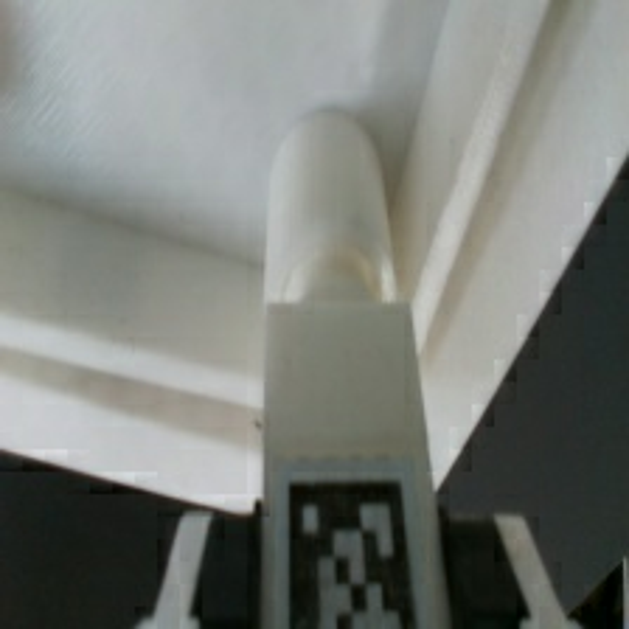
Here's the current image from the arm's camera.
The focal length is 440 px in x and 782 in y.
the spot at column 68, row 487 z-depth (metres):
0.182
measured depth of the spot at column 481, row 74 (metres):
0.093
the spot at column 35, row 568 vs the spot at column 71, row 279 nearer camera:
spot at column 71, row 279
the spot at column 231, row 189 depth from viewpoint (metres):
0.126
sensor-to-spot at column 136, row 228 distance (metres):
0.130
the spot at column 568, row 181 depth estimate (metres):
0.096
3D distance between the spot at column 71, row 279 and the spot at column 231, row 189 (metres):
0.045
